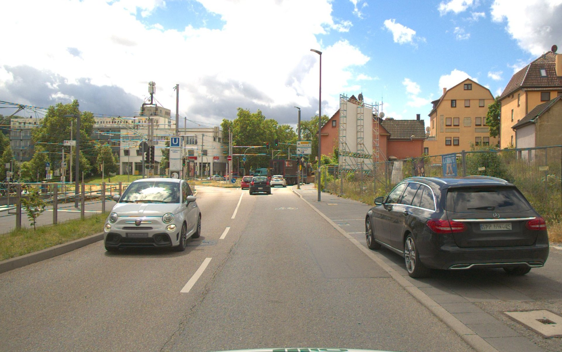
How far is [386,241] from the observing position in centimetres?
888

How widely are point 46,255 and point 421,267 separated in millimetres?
6703

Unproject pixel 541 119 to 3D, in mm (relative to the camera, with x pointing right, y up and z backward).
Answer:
(18572, 3699, -34344)

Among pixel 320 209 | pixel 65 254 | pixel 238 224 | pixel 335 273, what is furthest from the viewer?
pixel 320 209

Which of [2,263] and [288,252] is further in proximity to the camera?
[288,252]

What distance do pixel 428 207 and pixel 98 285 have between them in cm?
488

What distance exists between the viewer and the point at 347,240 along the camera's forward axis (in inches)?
447

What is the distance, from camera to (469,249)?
6166mm

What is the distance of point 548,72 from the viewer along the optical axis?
195 ft

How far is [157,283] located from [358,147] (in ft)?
116

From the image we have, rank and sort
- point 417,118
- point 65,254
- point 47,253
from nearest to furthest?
1. point 47,253
2. point 65,254
3. point 417,118

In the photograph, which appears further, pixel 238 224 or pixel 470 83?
pixel 470 83

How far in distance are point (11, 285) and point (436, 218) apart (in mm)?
6000

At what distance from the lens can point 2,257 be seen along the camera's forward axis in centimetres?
837

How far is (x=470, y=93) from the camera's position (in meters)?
79.9

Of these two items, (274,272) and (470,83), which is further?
(470,83)

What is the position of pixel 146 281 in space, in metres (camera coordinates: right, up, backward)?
(-2.06, -1.53, -6.99)

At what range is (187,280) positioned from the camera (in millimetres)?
7205

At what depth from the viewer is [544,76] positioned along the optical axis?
58989 millimetres

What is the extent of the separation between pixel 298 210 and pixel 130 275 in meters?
14.9

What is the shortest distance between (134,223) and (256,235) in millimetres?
3929

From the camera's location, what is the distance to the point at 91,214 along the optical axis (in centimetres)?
1876

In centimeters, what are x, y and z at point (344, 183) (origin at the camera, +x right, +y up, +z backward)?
(446, -73, -3565)
